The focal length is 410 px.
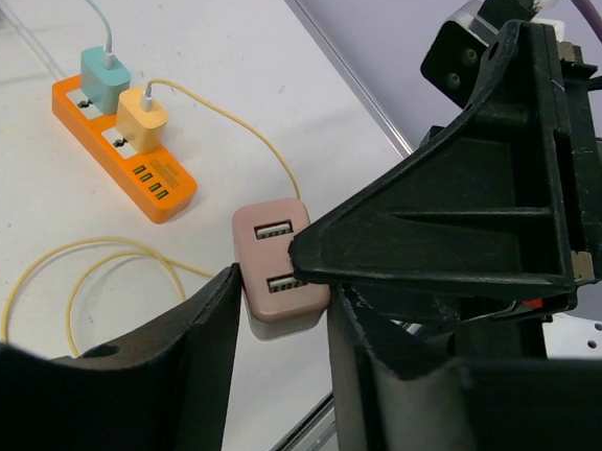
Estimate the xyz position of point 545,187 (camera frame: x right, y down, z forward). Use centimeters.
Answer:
(7.5, -1.2, 12.5)

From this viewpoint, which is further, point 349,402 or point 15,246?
point 15,246

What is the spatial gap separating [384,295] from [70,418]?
0.142 meters

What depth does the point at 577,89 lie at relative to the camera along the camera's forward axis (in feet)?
0.481

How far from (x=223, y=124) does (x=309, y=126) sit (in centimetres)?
12.4

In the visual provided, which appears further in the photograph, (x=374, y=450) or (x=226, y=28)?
(x=226, y=28)

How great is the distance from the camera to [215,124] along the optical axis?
48.1 centimetres

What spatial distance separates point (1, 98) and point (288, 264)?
39.5 cm

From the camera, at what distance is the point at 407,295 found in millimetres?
175

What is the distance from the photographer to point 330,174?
1.744 feet

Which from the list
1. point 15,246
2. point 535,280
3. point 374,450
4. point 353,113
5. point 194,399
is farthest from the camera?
point 353,113

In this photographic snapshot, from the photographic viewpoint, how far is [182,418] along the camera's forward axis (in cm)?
7.6

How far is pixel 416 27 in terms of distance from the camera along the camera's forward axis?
1.976 feet

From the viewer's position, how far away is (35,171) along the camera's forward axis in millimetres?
364

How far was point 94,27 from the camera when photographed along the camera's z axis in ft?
1.509

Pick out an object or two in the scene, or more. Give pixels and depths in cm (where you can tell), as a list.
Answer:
- pink USB charger block (269, 254): 12.8 cm
- teal charger (105, 76): 35.6 cm
- yellow charger (141, 121): 35.3 cm
- yellow cable (93, 264)
- orange power strip (124, 149): 38.0 cm

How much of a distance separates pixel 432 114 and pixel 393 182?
56.3 centimetres

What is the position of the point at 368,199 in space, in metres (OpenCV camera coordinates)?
(0.021, -0.008, 0.131)
